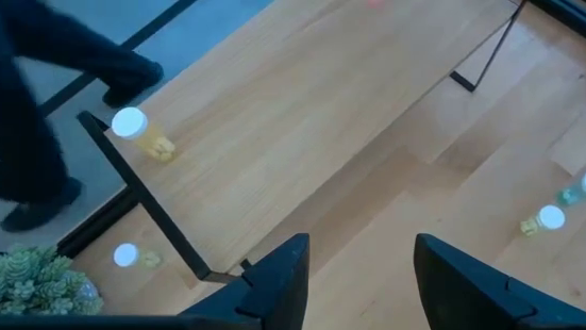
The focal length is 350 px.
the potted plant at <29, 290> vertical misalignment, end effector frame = down by 5.7 inches
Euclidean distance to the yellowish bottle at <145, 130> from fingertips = 9.7 inches
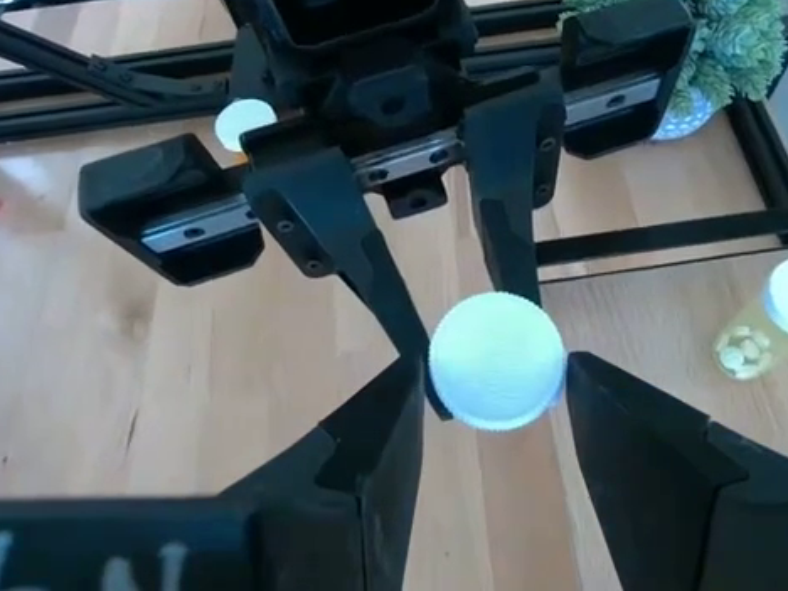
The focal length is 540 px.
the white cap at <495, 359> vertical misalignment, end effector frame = up by 0.2 inches
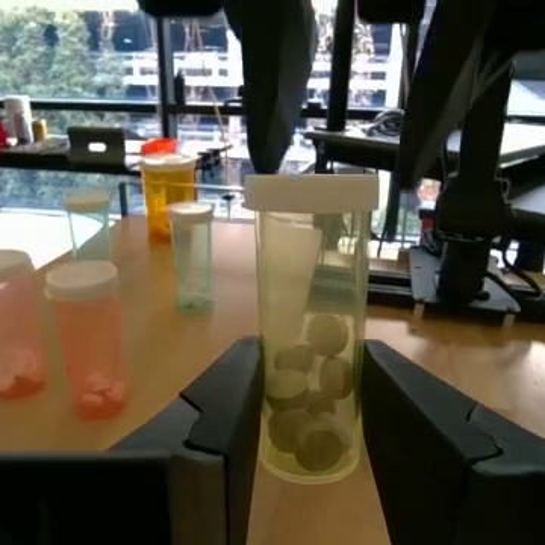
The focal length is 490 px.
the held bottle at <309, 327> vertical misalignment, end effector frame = up by 0.5 inches
